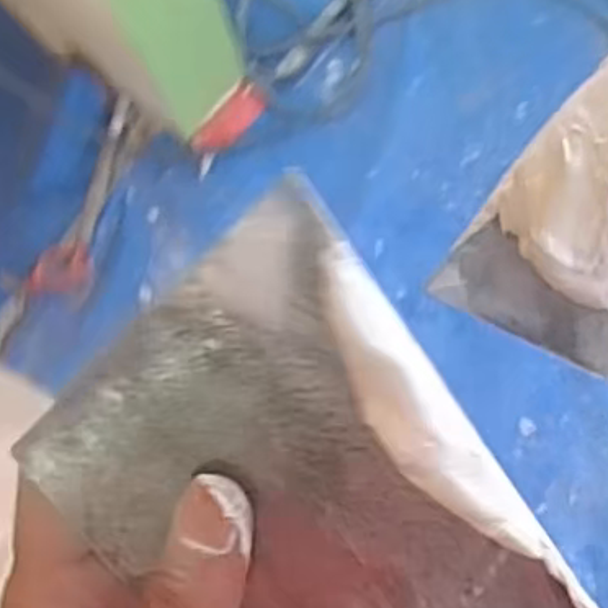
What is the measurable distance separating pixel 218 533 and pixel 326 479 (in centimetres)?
2.9

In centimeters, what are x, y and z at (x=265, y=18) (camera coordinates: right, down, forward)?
(-5.5, -41.5, 150.3)

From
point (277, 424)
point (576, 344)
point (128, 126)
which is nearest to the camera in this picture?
point (277, 424)

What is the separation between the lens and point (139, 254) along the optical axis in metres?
1.479

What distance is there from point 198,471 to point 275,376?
0.107 ft

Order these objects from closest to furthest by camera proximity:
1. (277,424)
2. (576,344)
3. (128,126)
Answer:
(277,424) → (576,344) → (128,126)

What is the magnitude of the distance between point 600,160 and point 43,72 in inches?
56.52

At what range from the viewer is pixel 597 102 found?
0.810 ft

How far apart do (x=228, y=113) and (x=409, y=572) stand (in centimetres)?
127.0

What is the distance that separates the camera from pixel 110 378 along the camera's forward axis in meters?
0.239

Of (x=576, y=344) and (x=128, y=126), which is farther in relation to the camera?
(x=128, y=126)

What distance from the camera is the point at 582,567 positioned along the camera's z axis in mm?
1381

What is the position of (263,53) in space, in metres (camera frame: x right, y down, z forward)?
(-0.057, -0.366, 1.504)

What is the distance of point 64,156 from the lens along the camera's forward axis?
144.3cm

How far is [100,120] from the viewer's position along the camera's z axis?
4.744 ft

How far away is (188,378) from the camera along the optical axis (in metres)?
0.236

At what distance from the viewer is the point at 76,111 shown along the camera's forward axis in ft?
4.701

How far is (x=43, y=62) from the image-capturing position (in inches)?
61.39

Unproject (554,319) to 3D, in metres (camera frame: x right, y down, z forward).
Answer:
(0.070, 0.005, 0.277)

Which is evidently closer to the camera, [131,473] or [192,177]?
[131,473]

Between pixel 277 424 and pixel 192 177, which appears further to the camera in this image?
pixel 192 177

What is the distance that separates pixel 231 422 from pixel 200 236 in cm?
125.9

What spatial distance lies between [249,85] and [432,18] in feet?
0.972
